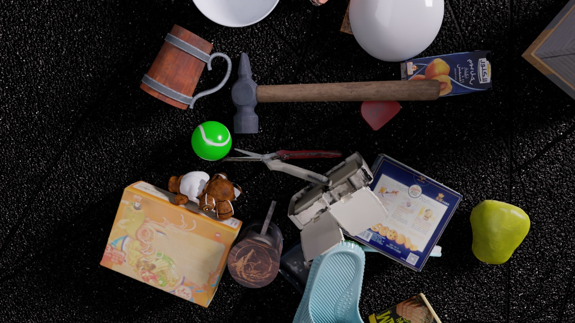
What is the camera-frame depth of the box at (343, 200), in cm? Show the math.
Edge pixels: (292, 221), (372, 176)
True size parallel to the image plane ≈ 14.0 cm
Apparent size = √((372 − 292)² + (221 − 176)²) = 92 px
Focal length ≈ 410 px
Depth = focal length × true size ÷ apparent size = 410 × 14.0 ÷ 92 = 62.4 cm
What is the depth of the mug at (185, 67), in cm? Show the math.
Edge pixels: (160, 49), (224, 85)
True size parallel to the image plane ≈ 11.7 cm
Apparent size = √((224 − 160)² + (85 − 49)²) = 73 px
Depth = focal length × true size ÷ apparent size = 410 × 11.7 ÷ 73 = 65.7 cm
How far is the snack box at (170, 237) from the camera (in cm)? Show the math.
Edge pixels: (114, 220), (225, 265)
True size parallel to the image plane ≈ 20.5 cm
Apparent size = √((225 − 114)² + (265 − 220)²) = 120 px
Depth = focal length × true size ÷ apparent size = 410 × 20.5 ÷ 120 = 70.0 cm
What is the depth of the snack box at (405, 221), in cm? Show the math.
Edge pixels: (370, 169), (453, 213)
True size parallel to the image plane ≈ 15.5 cm
Apparent size = √((453 − 370)² + (213 − 169)²) = 94 px
Depth = focal length × true size ÷ apparent size = 410 × 15.5 ÷ 94 = 67.6 cm
